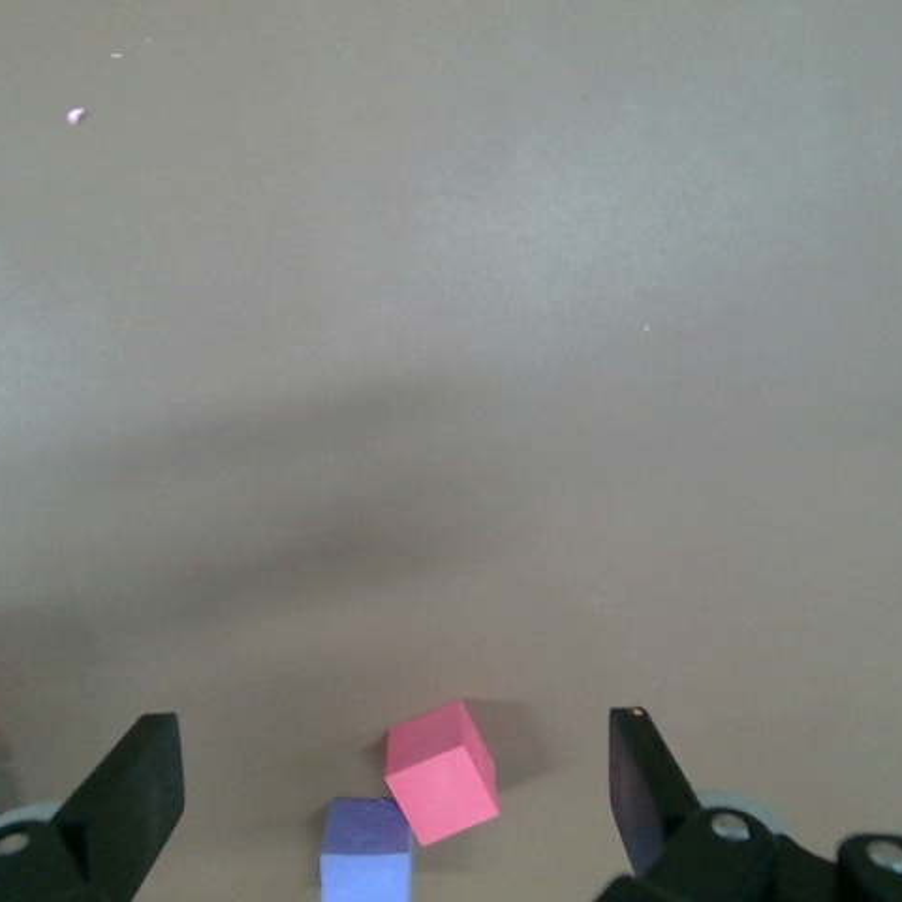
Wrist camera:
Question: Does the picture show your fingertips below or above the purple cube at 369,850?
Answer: The fingertips appear above the purple cube at 369,850 in the picture.

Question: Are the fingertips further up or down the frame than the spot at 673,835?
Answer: In the frame, the fingertips appear further up.

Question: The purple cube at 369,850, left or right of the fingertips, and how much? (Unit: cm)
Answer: For the purple cube at 369,850: 4.0 centimeters to the left.

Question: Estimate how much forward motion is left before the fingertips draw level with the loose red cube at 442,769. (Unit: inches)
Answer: About 11.9 inches.

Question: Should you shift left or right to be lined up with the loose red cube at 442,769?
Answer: Right for the loose red cube at 442,769.

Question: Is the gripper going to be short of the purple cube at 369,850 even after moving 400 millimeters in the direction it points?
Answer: no

